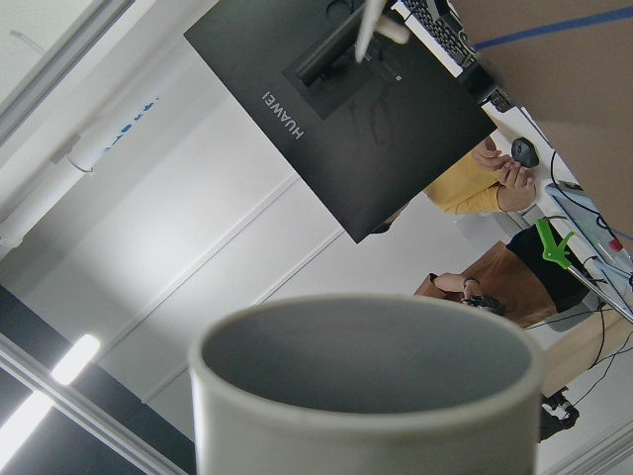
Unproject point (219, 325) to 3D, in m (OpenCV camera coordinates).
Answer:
(-0.027, 0.024, 0.125)

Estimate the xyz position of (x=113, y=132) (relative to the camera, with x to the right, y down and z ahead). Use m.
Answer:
(-1.015, -0.516, 2.270)

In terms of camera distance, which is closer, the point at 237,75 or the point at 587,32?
the point at 587,32

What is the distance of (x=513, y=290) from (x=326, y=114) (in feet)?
4.808

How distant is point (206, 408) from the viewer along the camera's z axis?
0.308ft

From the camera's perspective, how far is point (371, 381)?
0.151m

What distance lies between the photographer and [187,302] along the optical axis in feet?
9.383

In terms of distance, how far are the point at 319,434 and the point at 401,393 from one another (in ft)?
0.249

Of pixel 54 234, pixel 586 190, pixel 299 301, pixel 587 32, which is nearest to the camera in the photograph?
pixel 299 301

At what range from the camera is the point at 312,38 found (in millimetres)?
839

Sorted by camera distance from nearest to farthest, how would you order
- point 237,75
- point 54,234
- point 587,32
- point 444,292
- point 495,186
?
1. point 587,32
2. point 237,75
3. point 495,186
4. point 444,292
5. point 54,234

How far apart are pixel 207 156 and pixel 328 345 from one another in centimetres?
262.0

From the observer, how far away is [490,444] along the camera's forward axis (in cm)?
8.7

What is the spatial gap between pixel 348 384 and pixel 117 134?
2.431 meters

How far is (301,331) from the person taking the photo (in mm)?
147

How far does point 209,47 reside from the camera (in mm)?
883

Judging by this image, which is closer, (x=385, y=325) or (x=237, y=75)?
(x=385, y=325)

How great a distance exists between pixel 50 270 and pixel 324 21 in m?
2.611

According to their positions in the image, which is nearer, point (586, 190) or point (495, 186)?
point (586, 190)

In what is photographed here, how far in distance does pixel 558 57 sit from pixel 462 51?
1.691ft

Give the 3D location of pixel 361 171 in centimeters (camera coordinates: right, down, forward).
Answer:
(7.8, -11.4, 81.4)

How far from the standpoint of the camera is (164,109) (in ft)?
8.423

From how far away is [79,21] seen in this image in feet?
2.025
